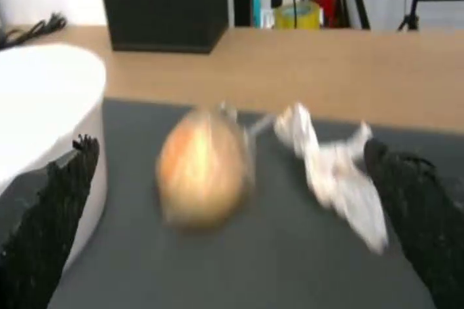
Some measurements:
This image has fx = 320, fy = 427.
Prompt: Set the gripper width for the tan onion-like ball: how wide is it? [millimetres]
Response: roughly 77 millimeters

Prompt: Which is nearer in depth, the tan onion-like ball or the black box?
Response: the tan onion-like ball

Prompt: Report the point-to-point distance between the tan onion-like ball located at column 202, row 168 and the white tissue located at column 341, row 188. [millimetres]
Response: roughly 113 millimeters

